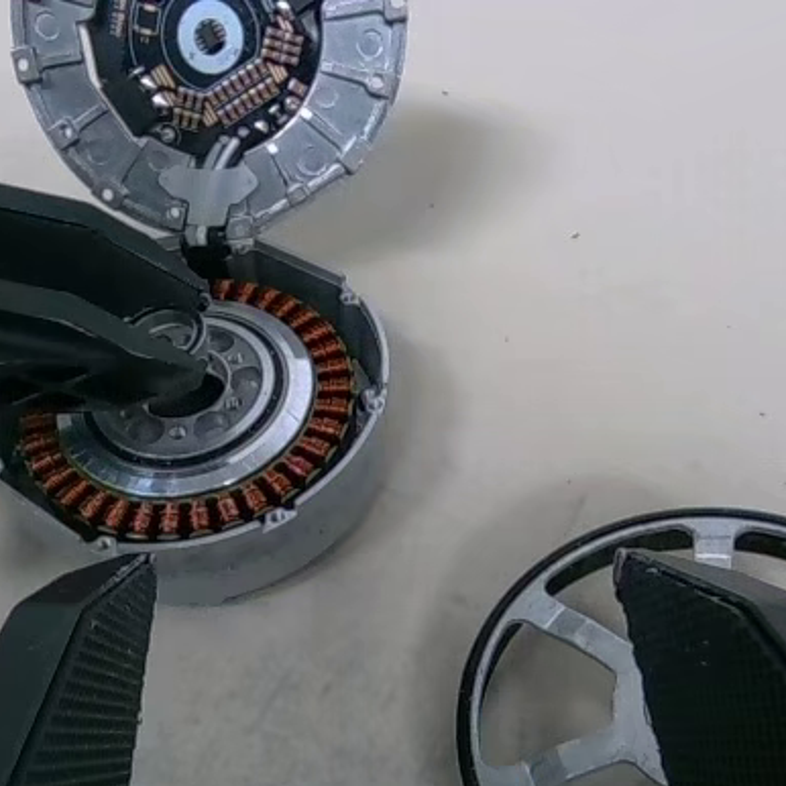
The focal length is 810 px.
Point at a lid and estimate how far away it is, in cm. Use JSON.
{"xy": [202, 113], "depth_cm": 19.9}
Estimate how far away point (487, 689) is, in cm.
16.4
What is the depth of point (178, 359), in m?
0.16
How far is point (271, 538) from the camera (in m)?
0.16
